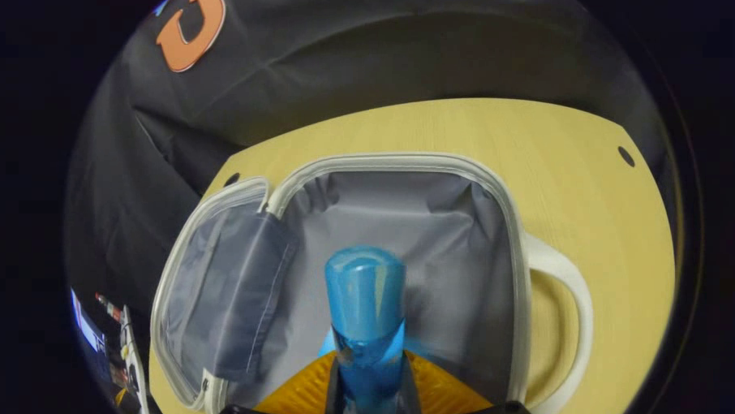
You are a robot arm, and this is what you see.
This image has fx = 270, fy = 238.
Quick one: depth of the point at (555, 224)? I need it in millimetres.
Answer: 213
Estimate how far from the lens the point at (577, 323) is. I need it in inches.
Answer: 5.5
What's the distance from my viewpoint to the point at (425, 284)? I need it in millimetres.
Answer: 203
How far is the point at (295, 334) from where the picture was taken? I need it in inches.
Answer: 7.8
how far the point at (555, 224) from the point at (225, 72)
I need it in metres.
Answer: 0.746
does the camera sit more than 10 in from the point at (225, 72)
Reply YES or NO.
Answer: YES
